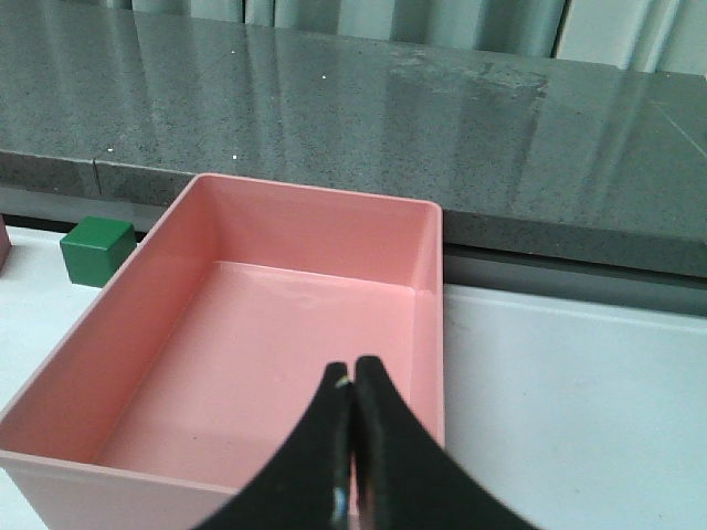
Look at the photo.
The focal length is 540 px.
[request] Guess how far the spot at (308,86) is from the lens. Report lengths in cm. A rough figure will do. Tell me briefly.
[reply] Approximately 79 cm.
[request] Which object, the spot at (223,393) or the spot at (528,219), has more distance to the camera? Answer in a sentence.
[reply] The spot at (528,219) is further.
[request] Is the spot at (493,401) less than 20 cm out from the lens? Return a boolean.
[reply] false
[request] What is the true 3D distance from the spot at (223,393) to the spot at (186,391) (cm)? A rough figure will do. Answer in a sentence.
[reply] They're about 3 cm apart.
